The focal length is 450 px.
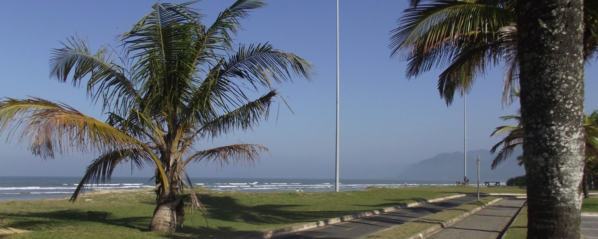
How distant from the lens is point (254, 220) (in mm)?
17047

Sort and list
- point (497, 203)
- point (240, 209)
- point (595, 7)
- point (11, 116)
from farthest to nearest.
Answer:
1. point (497, 203)
2. point (240, 209)
3. point (11, 116)
4. point (595, 7)

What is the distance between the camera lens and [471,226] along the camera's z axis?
16.0 meters

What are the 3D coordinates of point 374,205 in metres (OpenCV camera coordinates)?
(3.99, 4.55, 24.02)

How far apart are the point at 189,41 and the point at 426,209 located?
16454mm

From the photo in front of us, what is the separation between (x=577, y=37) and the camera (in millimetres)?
4309

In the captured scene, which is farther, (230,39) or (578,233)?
(230,39)

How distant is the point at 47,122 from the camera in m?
7.52

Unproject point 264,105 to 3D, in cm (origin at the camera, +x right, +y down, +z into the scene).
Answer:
(-85, -36, 1120)

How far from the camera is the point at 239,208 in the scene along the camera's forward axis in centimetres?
2133

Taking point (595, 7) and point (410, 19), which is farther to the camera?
point (410, 19)

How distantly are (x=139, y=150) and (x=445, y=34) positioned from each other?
655cm

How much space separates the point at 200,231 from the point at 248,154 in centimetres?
308

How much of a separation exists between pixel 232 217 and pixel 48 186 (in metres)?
64.6

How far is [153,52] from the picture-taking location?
986 cm

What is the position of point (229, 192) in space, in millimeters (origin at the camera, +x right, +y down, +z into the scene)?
(-4372, 4579, 28438)

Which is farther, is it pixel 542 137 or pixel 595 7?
pixel 595 7

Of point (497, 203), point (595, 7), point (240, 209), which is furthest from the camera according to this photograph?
point (497, 203)

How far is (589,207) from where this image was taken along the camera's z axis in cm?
2345

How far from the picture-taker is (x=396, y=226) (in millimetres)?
14625

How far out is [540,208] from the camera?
4.25 meters

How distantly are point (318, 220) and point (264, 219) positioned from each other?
2349mm

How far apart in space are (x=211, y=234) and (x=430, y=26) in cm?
808
